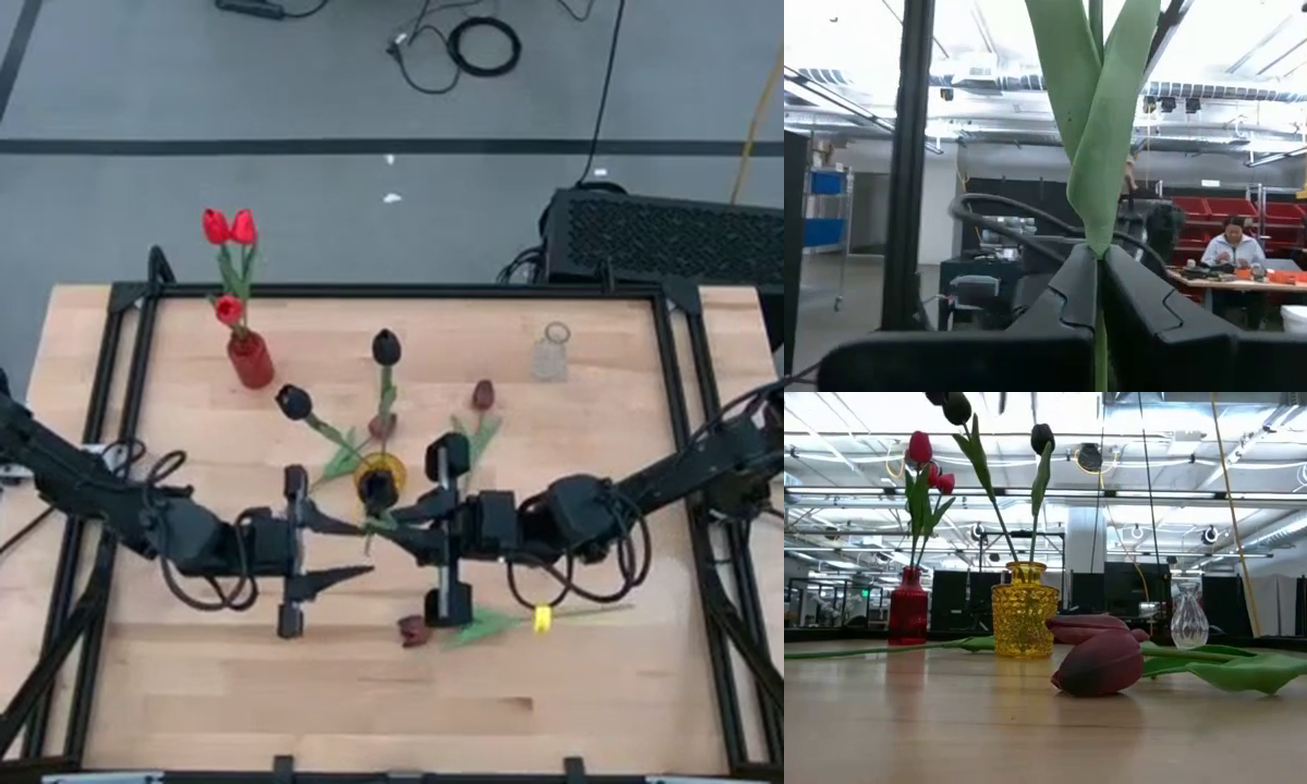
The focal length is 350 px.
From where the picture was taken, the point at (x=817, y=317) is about 3.6 m away.
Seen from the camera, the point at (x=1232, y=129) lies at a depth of 4.5 m.
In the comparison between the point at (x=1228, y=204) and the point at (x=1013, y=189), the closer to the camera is the point at (x=1228, y=204).
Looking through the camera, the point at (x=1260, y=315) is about 2.9 m away.
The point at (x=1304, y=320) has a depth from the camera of 2.3 m.
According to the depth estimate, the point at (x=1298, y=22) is 3.0 m from the camera.
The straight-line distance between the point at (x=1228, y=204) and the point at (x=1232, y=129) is 1.1 m.
